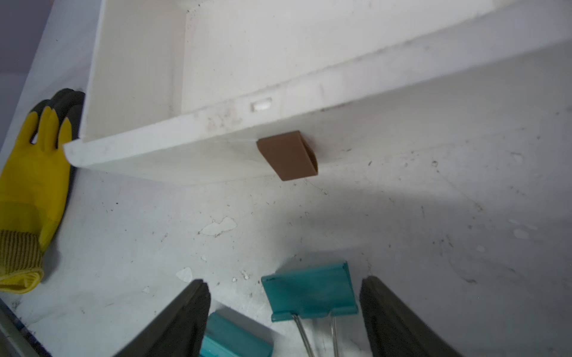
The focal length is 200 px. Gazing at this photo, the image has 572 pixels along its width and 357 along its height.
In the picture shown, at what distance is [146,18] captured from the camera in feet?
0.572

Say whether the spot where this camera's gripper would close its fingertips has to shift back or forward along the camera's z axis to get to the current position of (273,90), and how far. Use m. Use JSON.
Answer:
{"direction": "back", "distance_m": 0.021}

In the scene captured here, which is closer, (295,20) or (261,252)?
(261,252)

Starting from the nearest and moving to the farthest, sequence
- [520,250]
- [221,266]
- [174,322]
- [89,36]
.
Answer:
[174,322] → [520,250] → [221,266] → [89,36]

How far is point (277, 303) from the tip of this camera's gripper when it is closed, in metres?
0.034

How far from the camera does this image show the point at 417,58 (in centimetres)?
5.9

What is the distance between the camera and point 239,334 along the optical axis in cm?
13.3

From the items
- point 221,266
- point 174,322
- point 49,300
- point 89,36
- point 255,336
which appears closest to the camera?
point 174,322

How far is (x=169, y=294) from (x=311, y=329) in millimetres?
120

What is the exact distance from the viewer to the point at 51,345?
0.209 m

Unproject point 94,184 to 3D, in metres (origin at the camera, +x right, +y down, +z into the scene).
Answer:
(-0.222, 0.011, 0.236)

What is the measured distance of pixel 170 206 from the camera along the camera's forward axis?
7.26 inches

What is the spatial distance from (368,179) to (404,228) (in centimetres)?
3.3

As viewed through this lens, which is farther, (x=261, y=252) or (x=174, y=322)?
(x=261, y=252)

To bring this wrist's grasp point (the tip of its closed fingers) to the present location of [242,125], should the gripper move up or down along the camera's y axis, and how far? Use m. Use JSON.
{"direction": "up", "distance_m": 0.069}

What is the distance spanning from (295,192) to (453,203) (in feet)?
0.300

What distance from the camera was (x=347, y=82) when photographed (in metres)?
0.066

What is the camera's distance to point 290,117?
0.235 ft

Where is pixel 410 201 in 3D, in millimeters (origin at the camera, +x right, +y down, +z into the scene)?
(75, 14, 118)

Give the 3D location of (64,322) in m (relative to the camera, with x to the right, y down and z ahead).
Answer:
(-0.226, 0.144, 0.208)

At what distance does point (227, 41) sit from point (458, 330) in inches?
10.11

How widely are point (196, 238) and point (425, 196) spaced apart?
0.551 feet

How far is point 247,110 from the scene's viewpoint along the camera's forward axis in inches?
3.06

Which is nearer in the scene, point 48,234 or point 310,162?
point 310,162

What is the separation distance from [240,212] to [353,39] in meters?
0.148

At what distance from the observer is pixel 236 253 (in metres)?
0.152

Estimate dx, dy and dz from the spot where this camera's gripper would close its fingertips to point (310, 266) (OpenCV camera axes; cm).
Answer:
(1.8, 0.5, 3.6)
